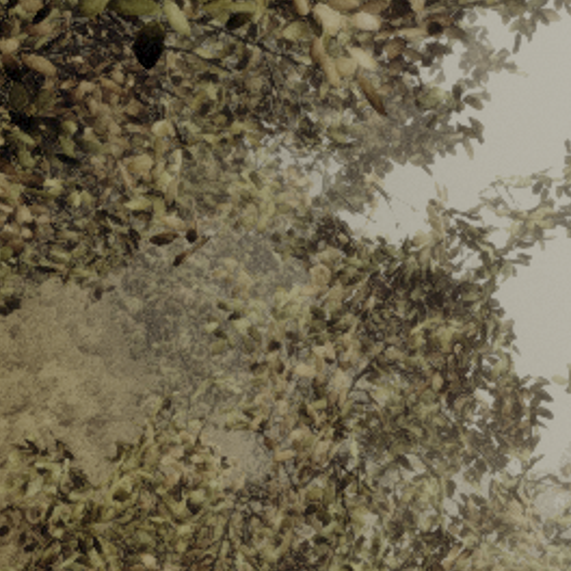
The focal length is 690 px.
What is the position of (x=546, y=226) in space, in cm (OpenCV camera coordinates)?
(170, -39, 429)

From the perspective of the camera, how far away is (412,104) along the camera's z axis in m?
6.42

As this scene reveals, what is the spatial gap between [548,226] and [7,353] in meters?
6.94

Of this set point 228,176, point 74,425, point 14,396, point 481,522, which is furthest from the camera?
point 74,425

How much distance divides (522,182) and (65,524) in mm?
4023

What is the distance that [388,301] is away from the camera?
476 cm

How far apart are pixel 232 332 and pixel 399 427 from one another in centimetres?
525

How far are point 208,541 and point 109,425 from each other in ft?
17.5

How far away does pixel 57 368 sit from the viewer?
8898 mm

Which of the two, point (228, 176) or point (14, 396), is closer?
point (228, 176)

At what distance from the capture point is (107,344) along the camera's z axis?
11495 millimetres

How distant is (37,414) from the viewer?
340 inches

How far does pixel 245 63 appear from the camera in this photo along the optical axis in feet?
13.4

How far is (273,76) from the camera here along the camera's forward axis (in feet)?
14.3

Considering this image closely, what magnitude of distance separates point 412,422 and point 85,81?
326cm

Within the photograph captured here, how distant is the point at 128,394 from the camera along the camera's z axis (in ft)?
34.0

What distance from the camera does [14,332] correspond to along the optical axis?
9.82m

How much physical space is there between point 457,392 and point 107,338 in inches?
299

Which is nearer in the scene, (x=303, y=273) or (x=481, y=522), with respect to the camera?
(x=481, y=522)

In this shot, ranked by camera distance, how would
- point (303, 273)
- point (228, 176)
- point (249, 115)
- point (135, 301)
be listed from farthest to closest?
point (303, 273), point (135, 301), point (228, 176), point (249, 115)

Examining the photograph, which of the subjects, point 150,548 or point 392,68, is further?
point 150,548

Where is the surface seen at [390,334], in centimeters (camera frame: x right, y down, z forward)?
(75, 33, 480)

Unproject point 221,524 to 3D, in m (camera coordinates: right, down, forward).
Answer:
(-0.41, 1.64, 5.00)
